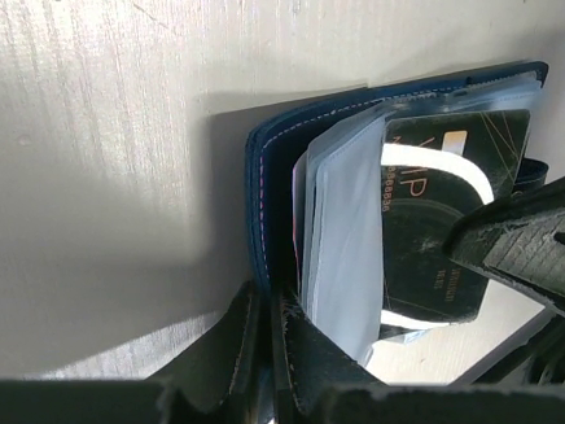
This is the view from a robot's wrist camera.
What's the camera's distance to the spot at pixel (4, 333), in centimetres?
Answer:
10.3 centimetres.
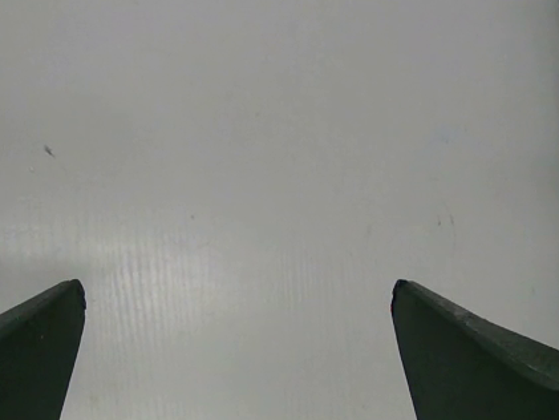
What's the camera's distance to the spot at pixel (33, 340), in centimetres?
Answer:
10.9 centimetres.
